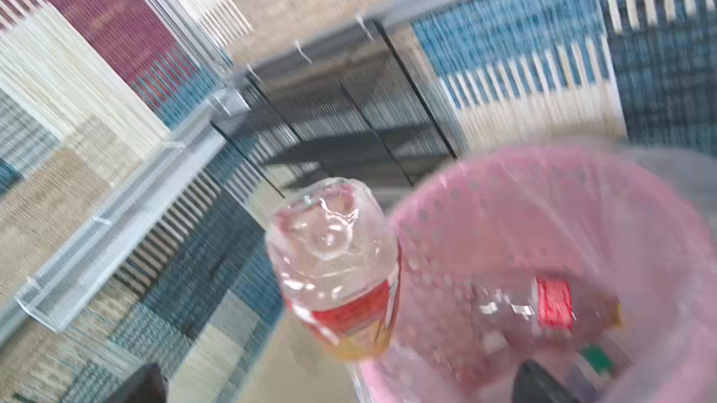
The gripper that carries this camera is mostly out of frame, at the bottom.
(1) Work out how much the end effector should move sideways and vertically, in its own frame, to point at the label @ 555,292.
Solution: right 23.3 centimetres, down 19.9 centimetres
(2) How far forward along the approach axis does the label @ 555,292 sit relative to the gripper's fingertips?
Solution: approximately 24.4 centimetres
